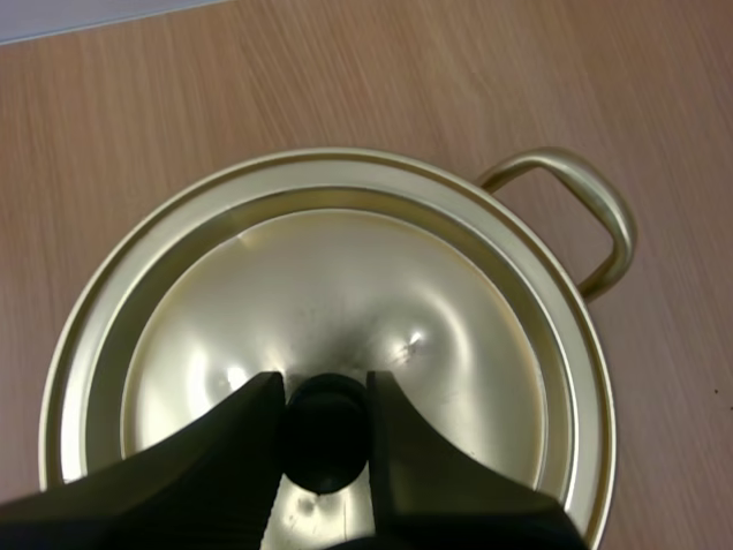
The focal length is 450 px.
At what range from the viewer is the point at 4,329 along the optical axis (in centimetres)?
21.4

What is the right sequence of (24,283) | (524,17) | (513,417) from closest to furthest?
(513,417), (24,283), (524,17)

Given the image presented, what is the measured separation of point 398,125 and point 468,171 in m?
0.043

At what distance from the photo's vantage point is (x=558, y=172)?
0.443 ft

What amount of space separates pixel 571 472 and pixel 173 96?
241 millimetres

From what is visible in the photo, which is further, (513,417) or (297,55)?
(297,55)

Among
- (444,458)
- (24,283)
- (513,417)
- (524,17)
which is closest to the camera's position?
(444,458)

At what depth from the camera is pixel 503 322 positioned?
145mm

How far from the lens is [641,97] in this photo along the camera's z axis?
234 millimetres

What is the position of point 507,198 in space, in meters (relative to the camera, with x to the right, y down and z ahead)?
(0.071, -0.038, 0.225)

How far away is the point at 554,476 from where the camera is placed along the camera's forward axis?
0.137 m

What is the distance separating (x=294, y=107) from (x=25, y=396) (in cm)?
18.8

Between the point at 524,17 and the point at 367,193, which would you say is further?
the point at 524,17

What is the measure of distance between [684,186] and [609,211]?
137 mm

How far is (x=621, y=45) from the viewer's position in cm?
23.8

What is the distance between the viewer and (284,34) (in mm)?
236

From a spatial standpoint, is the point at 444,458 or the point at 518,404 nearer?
the point at 444,458

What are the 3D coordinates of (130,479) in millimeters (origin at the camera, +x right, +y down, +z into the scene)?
(-34, 30, 65)

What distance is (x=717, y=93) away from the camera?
23.5 centimetres

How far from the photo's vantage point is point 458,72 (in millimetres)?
234

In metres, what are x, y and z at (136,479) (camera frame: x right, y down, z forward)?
(-0.033, 0.030, 0.065)

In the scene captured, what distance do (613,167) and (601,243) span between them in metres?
0.041

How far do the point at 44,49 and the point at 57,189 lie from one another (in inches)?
3.02
